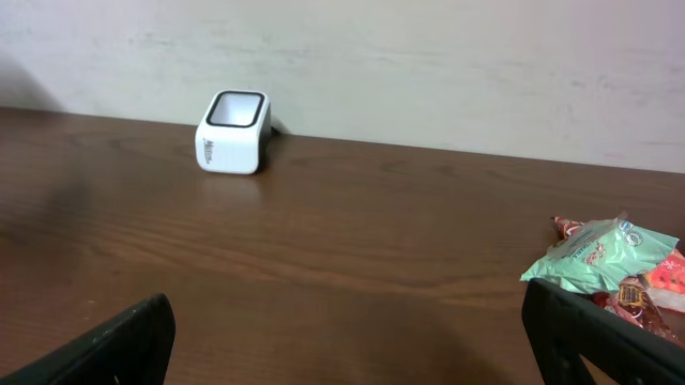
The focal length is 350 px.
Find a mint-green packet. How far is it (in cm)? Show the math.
Position in the image: (614, 250)
Opposite edges: (580, 228), (618, 289)
Span in the image = sqrt((618 - 580)^2 + (289 - 228)^2) = 72 px
Real span: about 6.7 cm
Depth = focal length * real span / span in the image = 350 * 6.7 / 72 = 32.6 cm
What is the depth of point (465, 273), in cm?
34.4
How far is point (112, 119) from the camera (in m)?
0.65
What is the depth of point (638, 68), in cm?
49.0
